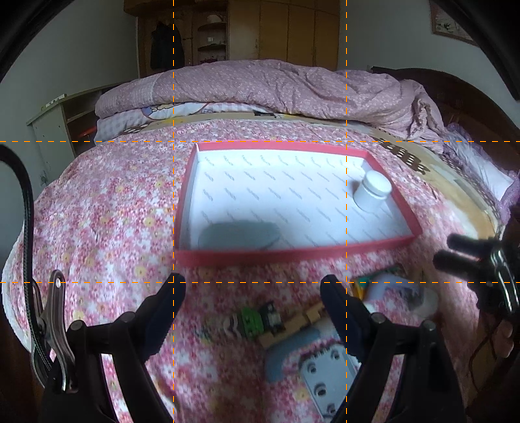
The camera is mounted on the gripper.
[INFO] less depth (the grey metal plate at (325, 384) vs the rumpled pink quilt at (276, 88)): The grey metal plate.
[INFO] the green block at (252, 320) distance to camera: 13.8 centimeters.
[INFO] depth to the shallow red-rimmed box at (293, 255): 17.2 centimeters.
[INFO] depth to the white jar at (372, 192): 21.3 centimeters.
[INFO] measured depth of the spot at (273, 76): 63.6 centimeters.
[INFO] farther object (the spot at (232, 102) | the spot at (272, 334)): The spot at (232, 102).
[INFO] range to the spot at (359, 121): 73.2 centimeters.
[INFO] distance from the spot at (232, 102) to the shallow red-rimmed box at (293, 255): 68.1 centimeters.
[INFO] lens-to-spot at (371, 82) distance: 52.9 centimeters.
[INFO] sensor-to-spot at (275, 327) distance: 13.9 centimeters.
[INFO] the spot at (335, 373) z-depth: 11.9 centimeters.
